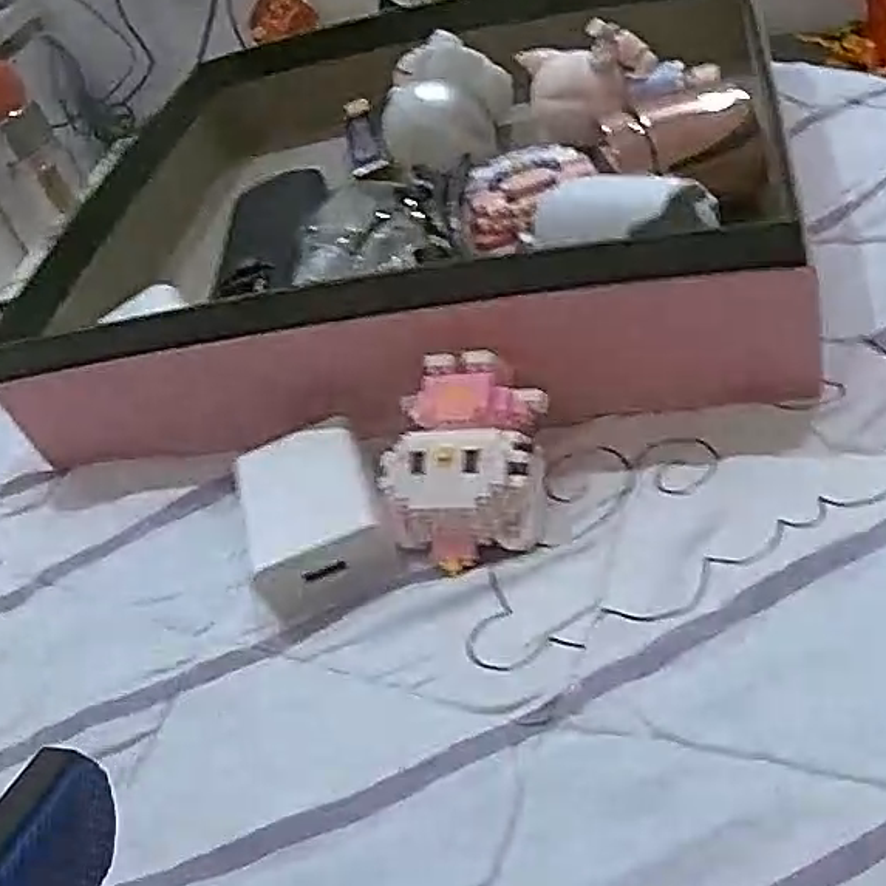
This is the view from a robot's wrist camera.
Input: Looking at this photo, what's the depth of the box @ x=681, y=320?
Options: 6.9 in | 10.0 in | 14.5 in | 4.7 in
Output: 10.0 in
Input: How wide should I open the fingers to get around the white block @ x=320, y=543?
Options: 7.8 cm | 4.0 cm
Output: 4.0 cm
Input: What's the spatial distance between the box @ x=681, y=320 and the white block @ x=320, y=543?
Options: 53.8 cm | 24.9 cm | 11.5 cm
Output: 11.5 cm
